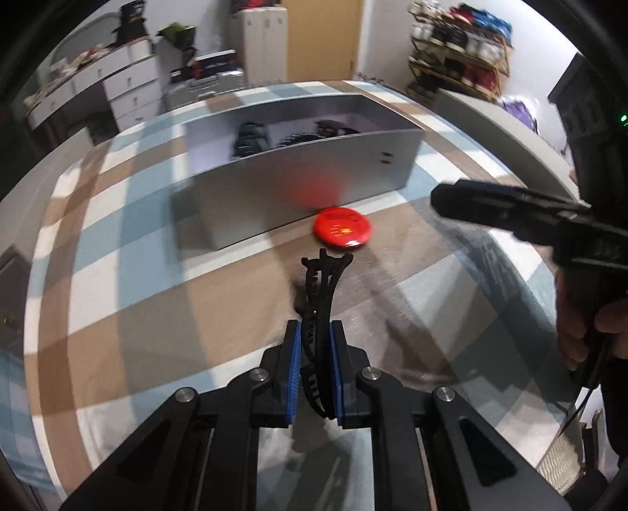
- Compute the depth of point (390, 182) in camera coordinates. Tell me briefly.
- The distance from the camera to point (390, 182) is 194 mm.
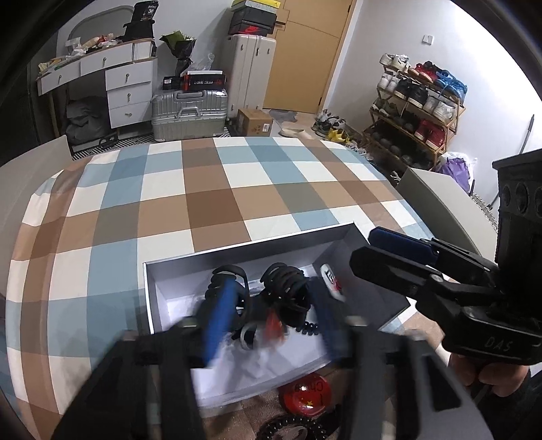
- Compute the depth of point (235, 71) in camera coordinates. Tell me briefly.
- The distance from the camera to point (235, 71) is 1078 mm.
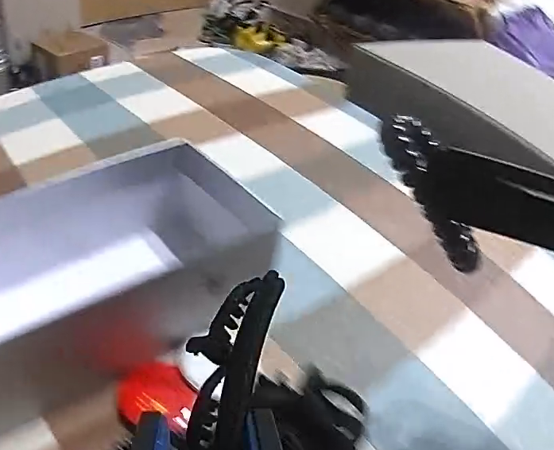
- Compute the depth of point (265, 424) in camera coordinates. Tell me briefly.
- The distance from the camera to point (265, 424) is 104 mm.
